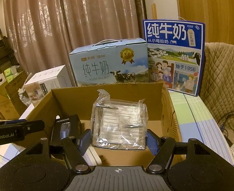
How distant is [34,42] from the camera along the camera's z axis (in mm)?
1230

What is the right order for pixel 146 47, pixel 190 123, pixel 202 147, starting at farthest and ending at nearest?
pixel 146 47 → pixel 190 123 → pixel 202 147

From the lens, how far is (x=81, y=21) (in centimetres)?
115.2

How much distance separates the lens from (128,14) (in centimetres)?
105.8

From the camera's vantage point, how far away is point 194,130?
0.300 metres

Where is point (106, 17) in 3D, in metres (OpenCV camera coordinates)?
(-0.108, -0.802, 1.120)

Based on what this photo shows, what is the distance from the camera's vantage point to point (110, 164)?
263 millimetres

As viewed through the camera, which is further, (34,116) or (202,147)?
(34,116)

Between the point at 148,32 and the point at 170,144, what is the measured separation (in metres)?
0.432

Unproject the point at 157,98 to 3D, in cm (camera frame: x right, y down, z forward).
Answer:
(10.3, 0.6, 31.0)

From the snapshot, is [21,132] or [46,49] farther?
[46,49]

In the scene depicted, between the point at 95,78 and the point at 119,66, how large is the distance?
9.8cm

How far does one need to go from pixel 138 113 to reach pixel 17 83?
1275 mm

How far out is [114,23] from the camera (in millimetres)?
1133

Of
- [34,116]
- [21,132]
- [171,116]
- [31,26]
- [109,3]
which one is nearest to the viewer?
[21,132]

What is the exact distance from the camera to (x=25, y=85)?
438mm

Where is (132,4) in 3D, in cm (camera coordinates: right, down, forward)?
(14.9, -88.1, 97.9)

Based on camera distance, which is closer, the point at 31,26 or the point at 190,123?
the point at 190,123

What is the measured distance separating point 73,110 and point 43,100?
0.343ft

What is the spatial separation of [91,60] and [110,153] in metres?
0.300

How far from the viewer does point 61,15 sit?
1054 mm

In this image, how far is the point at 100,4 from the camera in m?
1.050

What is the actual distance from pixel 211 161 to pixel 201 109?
1.274 ft
